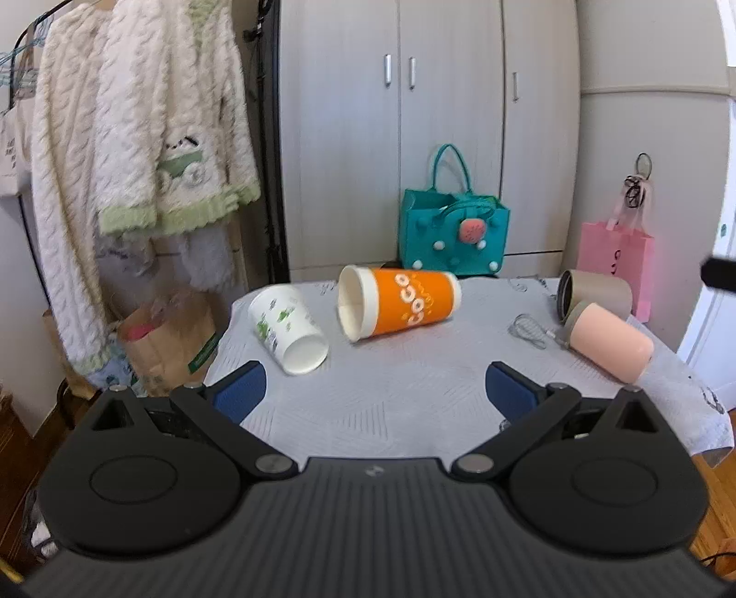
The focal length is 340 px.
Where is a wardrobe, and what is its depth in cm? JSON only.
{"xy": [414, 115], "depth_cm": 92.7}
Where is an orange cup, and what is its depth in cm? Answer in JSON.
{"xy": [400, 304], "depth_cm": 37.4}
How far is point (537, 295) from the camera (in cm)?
51.2
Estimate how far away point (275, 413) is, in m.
0.29
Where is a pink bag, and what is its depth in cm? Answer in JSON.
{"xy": [617, 262], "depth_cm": 88.1}
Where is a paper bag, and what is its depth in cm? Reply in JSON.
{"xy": [170, 341], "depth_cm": 85.4}
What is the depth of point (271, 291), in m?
0.36
